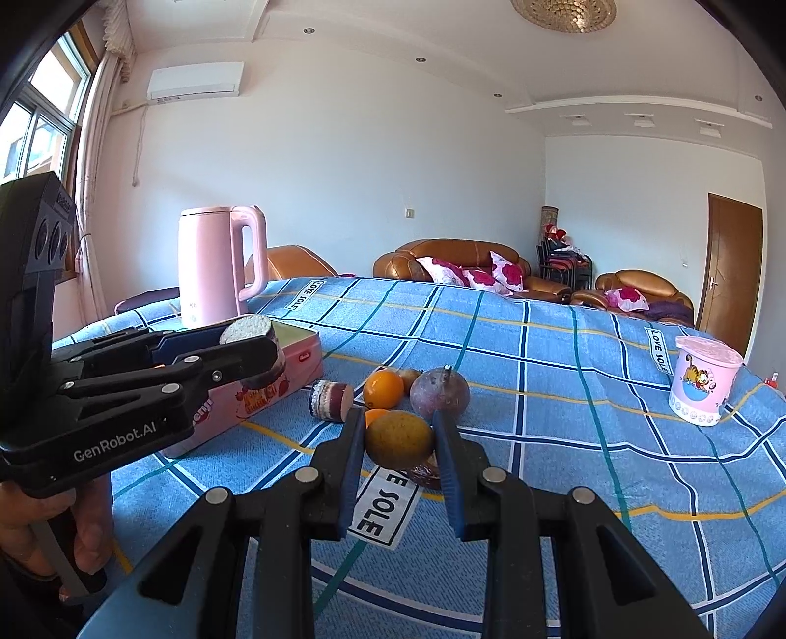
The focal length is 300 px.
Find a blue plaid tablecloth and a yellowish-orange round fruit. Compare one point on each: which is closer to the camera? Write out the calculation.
Blue plaid tablecloth: pixel (564, 393), depth ≈ 28.5 cm
Yellowish-orange round fruit: pixel (399, 438), depth ≈ 10.7 cm
Compare the depths: 10.7 < 28.5
Closer: yellowish-orange round fruit
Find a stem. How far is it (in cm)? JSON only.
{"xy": [447, 373], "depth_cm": 23.6}
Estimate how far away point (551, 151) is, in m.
3.543
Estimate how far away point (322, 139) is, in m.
2.122
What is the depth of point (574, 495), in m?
0.063
